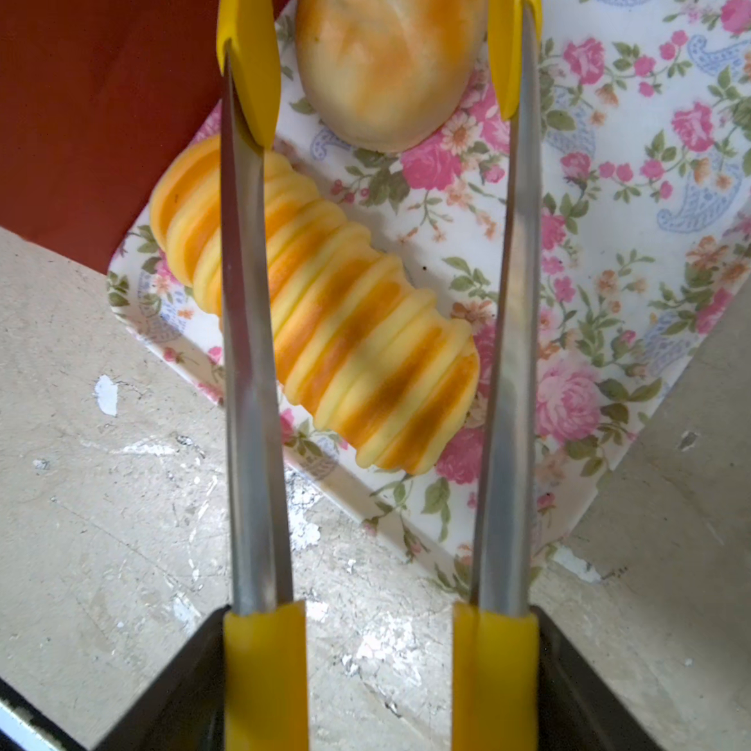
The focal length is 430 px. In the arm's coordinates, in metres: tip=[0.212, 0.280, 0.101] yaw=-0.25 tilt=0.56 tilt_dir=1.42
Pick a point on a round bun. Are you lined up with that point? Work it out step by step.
Round bun: at (387, 66)
Spot straight below the gripper: (387, 540)
Offset right in the image ≈ -0.001 m
Offset up in the image ≈ 0.157 m
Image right, in the arm's axes = (cos(yaw), sin(yaw)) = (cos(-0.25), sin(-0.25)) = (0.969, -0.247)
Image up, in the arm's axes = (-sin(yaw), cos(yaw)) = (0.247, 0.969)
Move = offset right · image right + offset up · image up = -0.001 · (0.969, -0.247) + 0.157 · (0.247, 0.969) = (0.038, 0.152) m
New position = tip + move = (0.212, 0.280) + (0.038, 0.152) = (0.250, 0.432) m
Length of the move = √(0.038² + 0.152²) = 0.157 m
Lined up (within 0.02 m)? 0.157 ≥ 0.02, so no
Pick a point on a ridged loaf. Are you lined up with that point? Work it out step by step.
Ridged loaf: at (346, 320)
Spot straight below the gripper: (387, 540)
Offset right in the image ≈ -0.014 m
Offset up in the image ≈ 0.075 m
Image right, in the arm's axes = (cos(yaw), sin(yaw)) = (cos(-0.25), sin(-0.25)) = (0.969, -0.247)
Image up, in the arm's axes = (-sin(yaw), cos(yaw)) = (0.247, 0.969)
Move = offset right · image right + offset up · image up = -0.014 · (0.969, -0.247) + 0.075 · (0.247, 0.969) = (0.005, 0.076) m
New position = tip + move = (0.212, 0.280) + (0.005, 0.076) = (0.217, 0.356) m
Length of the move = √(0.005² + 0.076²) = 0.076 m
Lined up (within 0.02 m)? 0.076 ≥ 0.02, so no
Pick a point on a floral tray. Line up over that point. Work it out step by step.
Floral tray: at (661, 200)
Spot straight below the gripper: (387, 540)
Offset right in the image ≈ 0.115 m
Offset up in the image ≈ 0.133 m
Image right, in the arm's axes = (cos(yaw), sin(yaw)) = (cos(-0.25), sin(-0.25)) = (0.969, -0.247)
Image up, in the arm's axes = (-sin(yaw), cos(yaw)) = (0.247, 0.969)
Move = offset right · image right + offset up · image up = 0.115 · (0.969, -0.247) + 0.133 · (0.247, 0.969) = (0.144, 0.100) m
New position = tip + move = (0.212, 0.280) + (0.144, 0.100) = (0.356, 0.380) m
Length of the move = √(0.144² + 0.100²) = 0.175 m
Already lined up (within 0.02 m)? 0.175 ≥ 0.02, so no
